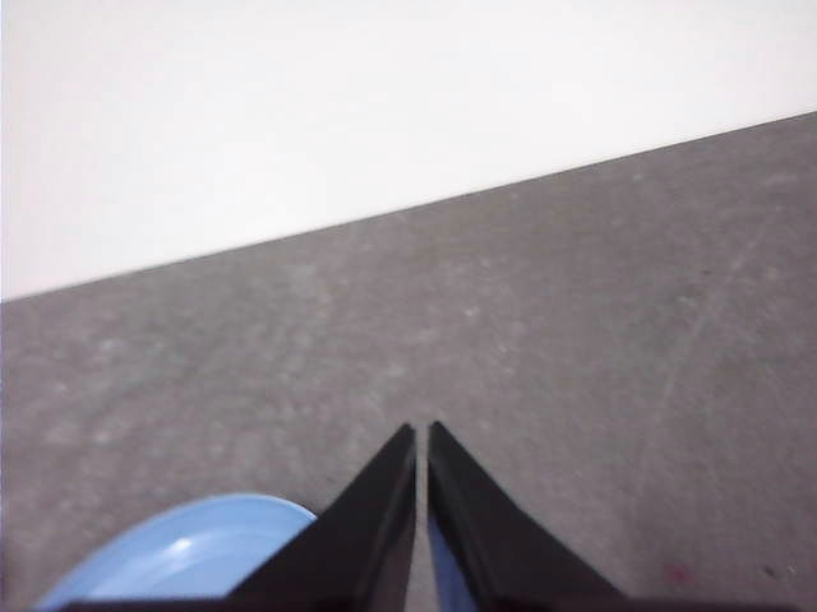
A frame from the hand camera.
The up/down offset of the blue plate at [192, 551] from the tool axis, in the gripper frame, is 0.188 metres down.
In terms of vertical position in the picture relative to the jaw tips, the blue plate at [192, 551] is further down.
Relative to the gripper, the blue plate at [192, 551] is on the left.
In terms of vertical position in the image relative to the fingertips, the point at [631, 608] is further down.
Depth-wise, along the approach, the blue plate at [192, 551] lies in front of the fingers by 0.161 metres.
